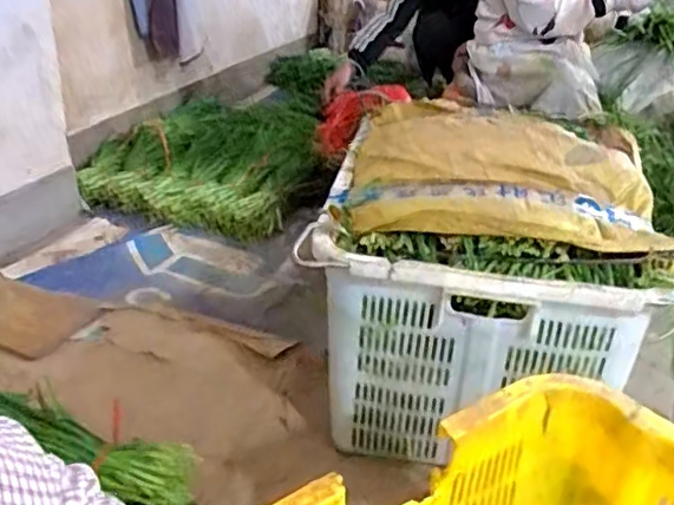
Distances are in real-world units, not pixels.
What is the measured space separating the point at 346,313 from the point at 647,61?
1544 mm

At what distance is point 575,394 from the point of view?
25.41 inches

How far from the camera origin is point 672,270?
0.86 meters

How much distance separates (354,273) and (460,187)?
8.71 inches

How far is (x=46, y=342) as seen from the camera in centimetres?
127.4

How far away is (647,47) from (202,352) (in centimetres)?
157.2

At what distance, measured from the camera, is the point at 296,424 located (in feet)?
3.59

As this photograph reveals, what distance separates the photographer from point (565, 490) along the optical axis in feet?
2.27

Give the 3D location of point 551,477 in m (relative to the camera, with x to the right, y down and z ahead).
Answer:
(0.220, 0.230, 0.691)

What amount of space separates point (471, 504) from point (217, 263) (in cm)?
104.5

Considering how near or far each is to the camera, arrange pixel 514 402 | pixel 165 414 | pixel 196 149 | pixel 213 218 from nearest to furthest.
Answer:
pixel 514 402 < pixel 165 414 < pixel 213 218 < pixel 196 149

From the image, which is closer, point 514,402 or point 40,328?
point 514,402

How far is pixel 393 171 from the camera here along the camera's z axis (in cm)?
102.6

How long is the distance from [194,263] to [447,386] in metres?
0.82

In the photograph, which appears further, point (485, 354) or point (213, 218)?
point (213, 218)

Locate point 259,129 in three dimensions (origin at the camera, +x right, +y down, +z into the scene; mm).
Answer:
(-232, -368, 2051)

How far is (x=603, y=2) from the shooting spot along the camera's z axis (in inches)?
77.91

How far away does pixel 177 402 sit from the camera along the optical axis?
118.4 cm

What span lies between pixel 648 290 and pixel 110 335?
93.4cm

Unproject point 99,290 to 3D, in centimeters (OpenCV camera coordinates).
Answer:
(-50.0, 8.1, 146.9)

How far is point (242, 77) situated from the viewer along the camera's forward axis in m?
2.75

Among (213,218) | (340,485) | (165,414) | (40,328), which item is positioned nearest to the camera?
(340,485)

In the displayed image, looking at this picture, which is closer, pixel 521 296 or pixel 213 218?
pixel 521 296
